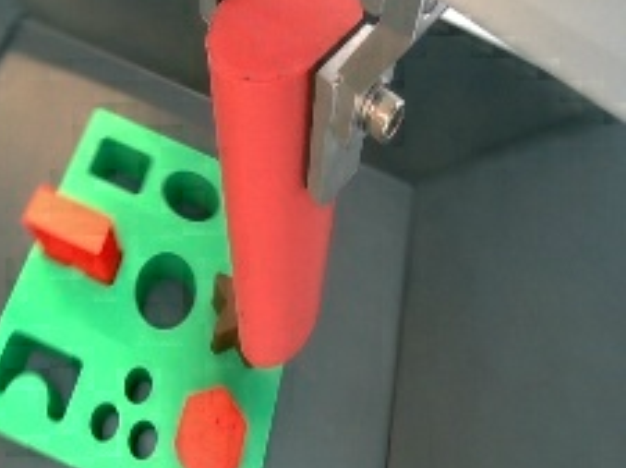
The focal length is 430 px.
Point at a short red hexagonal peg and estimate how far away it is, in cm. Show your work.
Position in the image: (214, 427)
Edges: (178, 438), (242, 438)
Size in pixels = 242 - 178 = 64 px
Actual size: about 4.3 cm
Distance = focal length * actual size / size in pixels = 430 * 4.3 / 64 = 28.9 cm
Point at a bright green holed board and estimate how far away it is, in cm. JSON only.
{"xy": [84, 375], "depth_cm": 34.3}
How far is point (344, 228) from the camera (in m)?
0.479
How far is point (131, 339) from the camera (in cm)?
35.8
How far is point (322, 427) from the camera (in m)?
0.404
